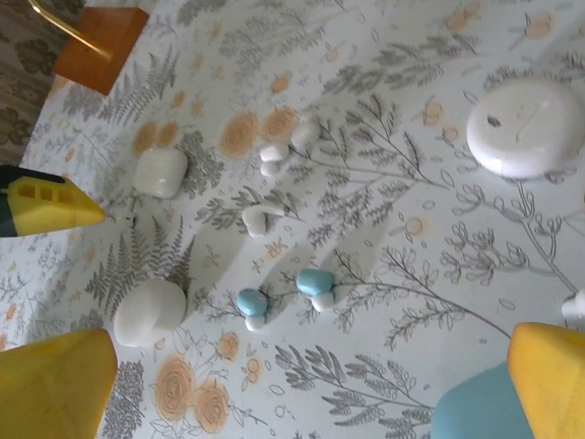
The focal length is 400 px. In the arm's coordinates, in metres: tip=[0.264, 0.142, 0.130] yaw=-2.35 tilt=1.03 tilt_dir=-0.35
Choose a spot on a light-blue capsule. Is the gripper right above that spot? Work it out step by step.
Light-blue capsule: pixel (478, 418)
Spot straight below the gripper: (459, 362)
Error right in the image ≈ 0.010 m
Error up in the image ≈ -0.021 m
Image right, in the arm's axes = (cos(yaw), sin(yaw)) = (cos(-2.35), sin(-2.35)) = (-0.703, -0.711)
Image up, in the arm's axes = (-sin(yaw), cos(yaw)) = (0.711, -0.703)
Move = error right × image right + error up × image up = 0.010 × (-0.703, -0.711) + (-0.021) × (0.711, -0.703) = (-0.022, 0.008) m
Goal = tip + move = (0.264, 0.142) + (-0.022, 0.008) = (0.242, 0.150) m
Length of the move = √((-0.022)² + 0.008²) = 0.023 m
Lined up (within 0.02 m)? 0.023 ≥ 0.02, so no
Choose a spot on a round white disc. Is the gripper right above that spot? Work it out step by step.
Round white disc: pixel (525, 129)
Spot straight below the gripper: (459, 362)
Error right in the image ≈ 0.053 m
Error up in the image ≈ 0.093 m
Image right, in the arm's axes = (cos(yaw), sin(yaw)) = (cos(-2.35), sin(-2.35)) = (-0.703, -0.711)
Image up, in the arm's axes = (-sin(yaw), cos(yaw)) = (0.711, -0.703)
Move = error right × image right + error up × image up = 0.053 × (-0.703, -0.711) + 0.093 × (0.711, -0.703) = (0.029, -0.103) m
Goal = tip + move = (0.264, 0.142) + (0.029, -0.103) = (0.293, 0.039) m
Length of the move = √(0.029² + (-0.103)²) = 0.107 m
Lined up (within 0.02 m)? 0.107 ≥ 0.02, so no
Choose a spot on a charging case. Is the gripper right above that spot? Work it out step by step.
Charging case: pixel (159, 170)
Spot straight below the gripper: (459, 362)
Error right in the image ≈ -0.217 m
Error up in the image ≈ 0.163 m
Image right, in the arm's axes = (cos(yaw), sin(yaw)) = (cos(-2.35), sin(-2.35)) = (-0.703, -0.711)
Image up, in the arm's axes = (-sin(yaw), cos(yaw)) = (0.711, -0.703)
Move = error right × image right + error up × image up = -0.217 × (-0.703, -0.711) + 0.163 × (0.711, -0.703) = (0.268, 0.040) m
Goal = tip + move = (0.264, 0.142) + (0.268, 0.040) = (0.532, 0.182) m
Length of the move = √(0.268² + 0.040²) = 0.271 m
Lined up (within 0.02 m)? 0.271 ≥ 0.02, so no
